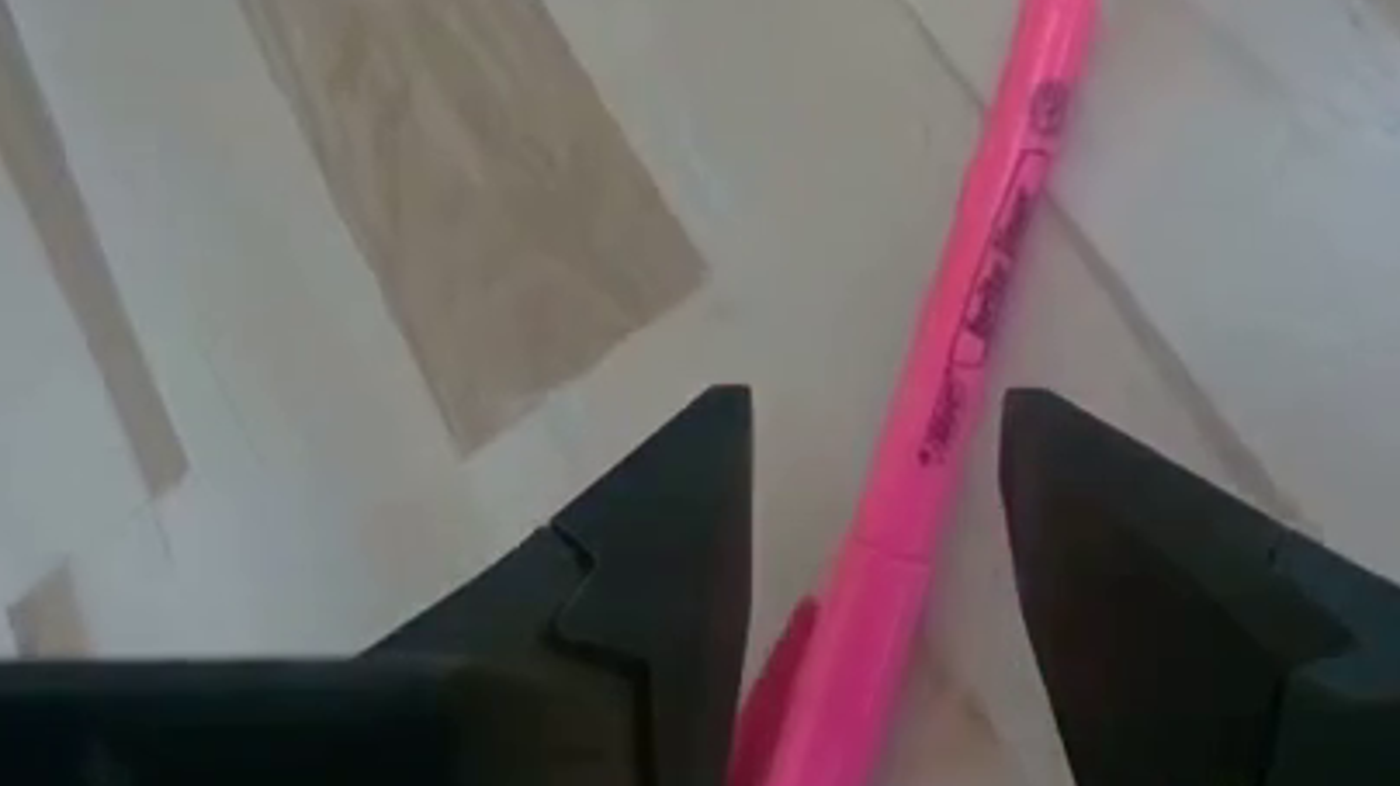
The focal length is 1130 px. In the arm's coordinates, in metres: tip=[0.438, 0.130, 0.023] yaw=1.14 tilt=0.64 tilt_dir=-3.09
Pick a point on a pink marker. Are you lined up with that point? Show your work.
Pink marker: pixel (965, 354)
Spot straight below the gripper: (944, 438)
Error right in the image ~ 0.002 m
Error up in the image ~ 0.011 m
Image right, in the arm's axes = (cos(yaw), sin(yaw)) = (cos(1.14), sin(1.14)) = (0.418, 0.909)
Image up, in the arm's axes = (-sin(yaw), cos(yaw)) = (-0.909, 0.418)
Move = error right * image right + error up * image up = 0.002 * (0.418, 0.909) + 0.011 * (-0.909, 0.418) = (-0.009, 0.006) m
New position = tip + move = (0.438, 0.130) + (-0.009, 0.006) = (0.429, 0.136) m
Length of the move = sqrt((-0.009)**2 + 0.006**2) = 0.011 m
Lined up (within 0.02 m)? 0.011 < 0.02, so yes
